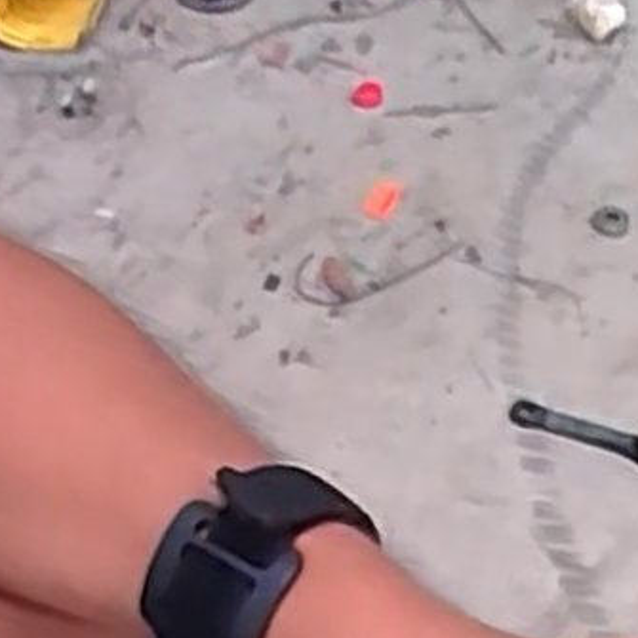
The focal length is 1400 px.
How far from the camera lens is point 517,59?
1393 millimetres

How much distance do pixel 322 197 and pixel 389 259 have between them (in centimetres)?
9.4

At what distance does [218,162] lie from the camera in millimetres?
1265

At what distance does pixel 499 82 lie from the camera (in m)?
1.37

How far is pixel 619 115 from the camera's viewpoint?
1.37m

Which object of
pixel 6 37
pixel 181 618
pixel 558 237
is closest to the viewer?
pixel 181 618

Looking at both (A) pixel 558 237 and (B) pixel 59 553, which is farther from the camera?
(A) pixel 558 237

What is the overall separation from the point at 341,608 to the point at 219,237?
88.9 centimetres

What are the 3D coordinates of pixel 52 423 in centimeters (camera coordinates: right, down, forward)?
(-7.2, 2.8, 37.7)

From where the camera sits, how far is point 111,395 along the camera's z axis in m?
0.38

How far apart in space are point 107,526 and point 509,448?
741 millimetres

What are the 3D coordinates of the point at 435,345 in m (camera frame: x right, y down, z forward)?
(0.094, 0.021, 1.139)

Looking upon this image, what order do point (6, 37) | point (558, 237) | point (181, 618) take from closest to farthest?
point (181, 618), point (558, 237), point (6, 37)

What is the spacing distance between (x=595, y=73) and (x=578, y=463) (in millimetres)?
498

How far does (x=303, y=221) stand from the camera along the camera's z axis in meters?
1.22

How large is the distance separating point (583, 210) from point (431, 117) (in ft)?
0.56

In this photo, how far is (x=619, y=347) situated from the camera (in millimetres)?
1135

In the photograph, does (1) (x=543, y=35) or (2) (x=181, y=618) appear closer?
(2) (x=181, y=618)

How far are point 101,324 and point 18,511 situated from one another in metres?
0.06

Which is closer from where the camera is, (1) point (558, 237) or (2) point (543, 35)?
(1) point (558, 237)

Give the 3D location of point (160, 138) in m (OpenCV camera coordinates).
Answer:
(-0.148, -0.169, 1.300)

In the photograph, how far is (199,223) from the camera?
121.8 centimetres

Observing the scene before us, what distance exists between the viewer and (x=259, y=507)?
33.8cm
